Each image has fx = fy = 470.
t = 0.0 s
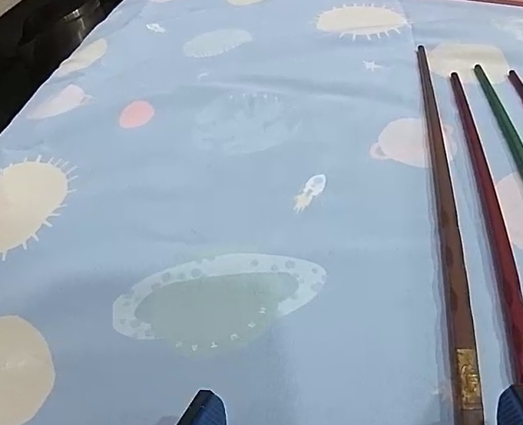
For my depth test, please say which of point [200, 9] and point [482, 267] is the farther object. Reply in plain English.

Ranking point [200, 9] and point [482, 267] by depth, the farther comes out as point [200, 9].

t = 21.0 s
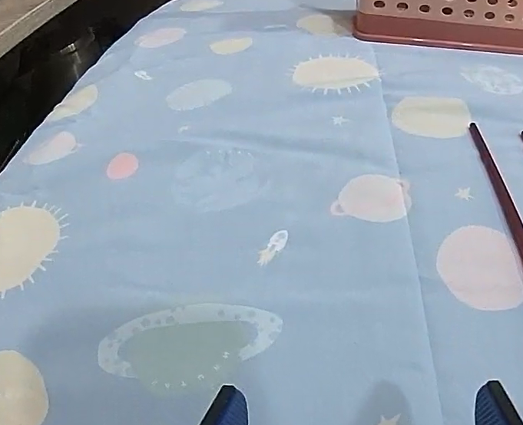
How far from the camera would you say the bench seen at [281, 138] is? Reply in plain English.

Seen from the camera, the bench seen at [281, 138] lies at a depth of 27.1cm.

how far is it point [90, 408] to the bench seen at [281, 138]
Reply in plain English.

The estimated distance from the bench seen at [281, 138] to point [90, 408] is 17.7cm.

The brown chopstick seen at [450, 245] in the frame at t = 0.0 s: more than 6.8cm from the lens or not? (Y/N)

Y

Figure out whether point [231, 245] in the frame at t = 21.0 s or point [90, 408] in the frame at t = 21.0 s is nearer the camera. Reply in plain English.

From the camera's viewpoint, the closer of point [90, 408] in the frame at t = 21.0 s and point [231, 245] in the frame at t = 21.0 s is point [90, 408] in the frame at t = 21.0 s.

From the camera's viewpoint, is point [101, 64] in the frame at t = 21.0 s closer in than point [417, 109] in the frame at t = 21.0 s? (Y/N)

N

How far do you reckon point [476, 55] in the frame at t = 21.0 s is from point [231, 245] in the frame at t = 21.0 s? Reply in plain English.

The vector from point [476, 55] in the frame at t = 21.0 s to point [231, 245] in the frame at t = 21.0 s has a length of 27.8cm.

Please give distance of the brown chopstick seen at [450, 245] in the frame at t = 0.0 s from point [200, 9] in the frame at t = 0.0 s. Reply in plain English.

Measured in 3D, the distance from the brown chopstick seen at [450, 245] in the frame at t = 0.0 s to point [200, 9] in the frame at t = 0.0 s is 27.5cm.

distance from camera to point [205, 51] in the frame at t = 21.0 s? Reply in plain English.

Looking through the camera, point [205, 51] in the frame at t = 21.0 s is about 37.7cm away.

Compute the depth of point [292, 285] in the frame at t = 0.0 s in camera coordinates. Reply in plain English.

The z-distance from the camera to point [292, 285] in the frame at t = 0.0 s is 15.9cm.

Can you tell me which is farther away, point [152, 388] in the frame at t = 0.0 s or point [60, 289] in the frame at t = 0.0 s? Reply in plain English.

Of the pair point [152, 388] in the frame at t = 0.0 s and point [60, 289] in the frame at t = 0.0 s, the one farther out is point [60, 289] in the frame at t = 0.0 s.

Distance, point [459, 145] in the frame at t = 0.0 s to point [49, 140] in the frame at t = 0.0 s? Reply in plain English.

From point [459, 145] in the frame at t = 0.0 s to point [49, 140] in the frame at t = 0.0 s it is 21.2cm.

